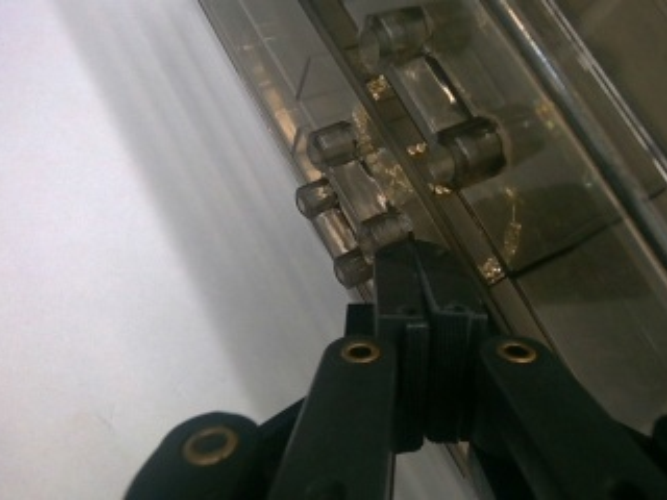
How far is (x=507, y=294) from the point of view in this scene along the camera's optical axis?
79 millimetres

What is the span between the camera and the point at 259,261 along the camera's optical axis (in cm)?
15.4

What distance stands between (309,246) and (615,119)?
0.363 ft

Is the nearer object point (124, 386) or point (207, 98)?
point (124, 386)

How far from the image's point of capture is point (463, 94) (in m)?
0.082

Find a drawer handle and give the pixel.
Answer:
(357, 221)

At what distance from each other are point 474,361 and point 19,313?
125 millimetres

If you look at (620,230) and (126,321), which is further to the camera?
(126,321)

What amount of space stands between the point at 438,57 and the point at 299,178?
86 mm

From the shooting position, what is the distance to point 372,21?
79 millimetres

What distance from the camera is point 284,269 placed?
155 mm

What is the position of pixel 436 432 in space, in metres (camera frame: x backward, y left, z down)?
(-0.076, -0.018, 0.031)

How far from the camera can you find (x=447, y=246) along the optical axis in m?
0.090

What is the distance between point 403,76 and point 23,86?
136 mm

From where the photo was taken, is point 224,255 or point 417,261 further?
point 224,255

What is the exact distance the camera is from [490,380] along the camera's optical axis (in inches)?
2.45

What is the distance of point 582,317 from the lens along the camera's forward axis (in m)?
0.072

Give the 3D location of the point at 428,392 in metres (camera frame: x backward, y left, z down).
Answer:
(-0.074, -0.016, 0.024)
